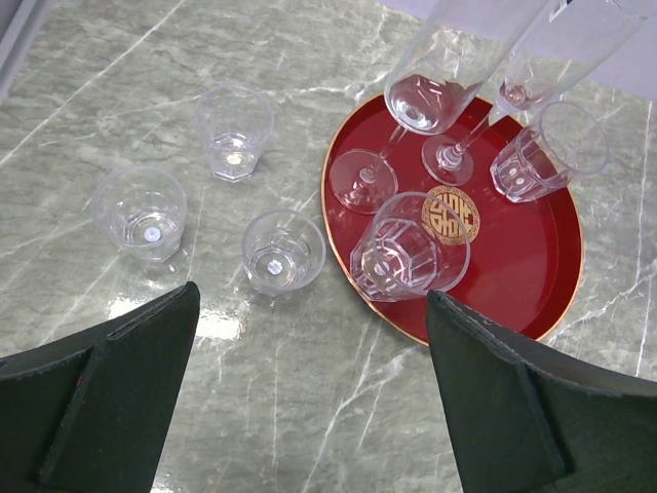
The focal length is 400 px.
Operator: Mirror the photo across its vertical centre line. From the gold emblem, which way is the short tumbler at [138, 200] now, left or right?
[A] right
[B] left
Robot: A
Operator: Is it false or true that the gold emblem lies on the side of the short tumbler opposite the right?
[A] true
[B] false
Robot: B
